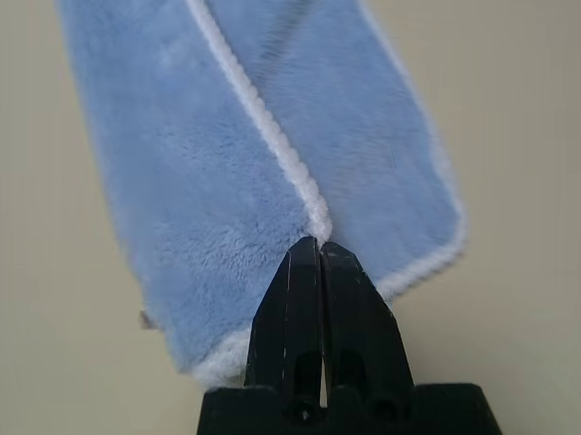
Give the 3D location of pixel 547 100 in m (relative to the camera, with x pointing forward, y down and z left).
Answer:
(0.212, -0.062, -0.135)

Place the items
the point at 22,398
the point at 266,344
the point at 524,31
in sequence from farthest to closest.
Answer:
the point at 524,31 → the point at 22,398 → the point at 266,344

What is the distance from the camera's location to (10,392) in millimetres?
143

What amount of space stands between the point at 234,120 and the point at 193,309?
0.256 ft

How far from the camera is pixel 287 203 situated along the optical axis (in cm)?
15.2

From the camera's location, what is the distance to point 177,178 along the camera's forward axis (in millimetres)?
158

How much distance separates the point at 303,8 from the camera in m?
0.190

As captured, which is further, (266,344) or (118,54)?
(118,54)

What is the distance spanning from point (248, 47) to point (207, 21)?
2.3 cm

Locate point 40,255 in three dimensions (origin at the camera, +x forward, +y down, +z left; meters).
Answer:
(0.161, 0.016, 0.105)

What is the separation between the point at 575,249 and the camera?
183 mm

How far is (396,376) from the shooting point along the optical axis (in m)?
0.074

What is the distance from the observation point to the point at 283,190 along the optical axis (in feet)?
0.507

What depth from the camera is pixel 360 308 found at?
91 millimetres

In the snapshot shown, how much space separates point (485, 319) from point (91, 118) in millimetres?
194

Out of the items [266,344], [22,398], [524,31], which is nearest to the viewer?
[266,344]

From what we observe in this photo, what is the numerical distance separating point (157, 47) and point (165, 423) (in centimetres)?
15.7

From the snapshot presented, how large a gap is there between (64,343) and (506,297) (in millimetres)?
184

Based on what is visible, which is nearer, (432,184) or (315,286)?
(315,286)

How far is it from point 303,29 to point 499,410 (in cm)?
18.2

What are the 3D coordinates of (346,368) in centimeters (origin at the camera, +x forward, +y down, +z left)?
(8.2, 3.1, -1.1)

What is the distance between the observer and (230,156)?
0.159 metres
